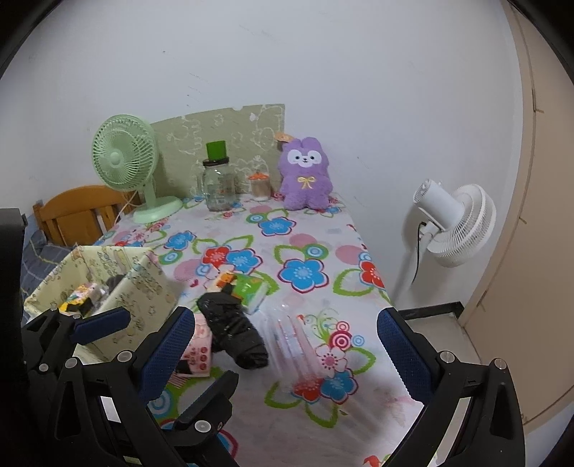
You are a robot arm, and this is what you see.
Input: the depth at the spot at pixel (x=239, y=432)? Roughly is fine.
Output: 15 cm
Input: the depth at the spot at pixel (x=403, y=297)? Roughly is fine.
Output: 96 cm
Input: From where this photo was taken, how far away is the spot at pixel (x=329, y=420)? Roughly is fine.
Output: 16 cm
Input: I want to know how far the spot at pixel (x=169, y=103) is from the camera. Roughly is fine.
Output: 53 cm
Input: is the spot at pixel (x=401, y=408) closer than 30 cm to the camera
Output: Yep
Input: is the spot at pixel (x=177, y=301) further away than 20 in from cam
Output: Nope
